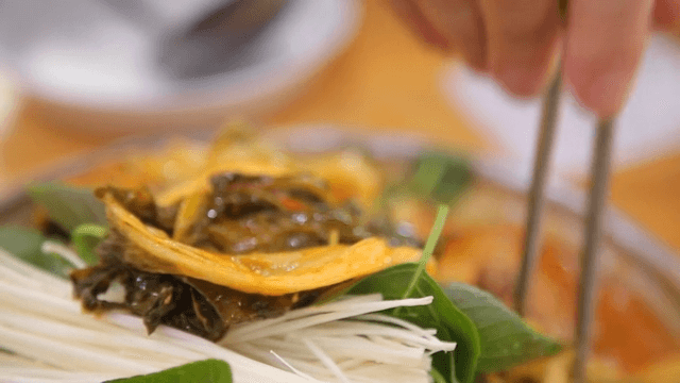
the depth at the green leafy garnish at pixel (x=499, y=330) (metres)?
0.33 meters
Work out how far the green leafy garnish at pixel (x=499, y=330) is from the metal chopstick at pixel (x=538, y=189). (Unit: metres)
0.07 meters
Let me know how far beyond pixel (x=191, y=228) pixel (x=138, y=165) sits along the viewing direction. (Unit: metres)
0.14 meters
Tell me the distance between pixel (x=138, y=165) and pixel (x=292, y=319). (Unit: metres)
0.17 meters
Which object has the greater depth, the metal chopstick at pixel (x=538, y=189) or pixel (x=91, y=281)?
The metal chopstick at pixel (x=538, y=189)
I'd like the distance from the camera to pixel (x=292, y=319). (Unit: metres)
0.32 meters
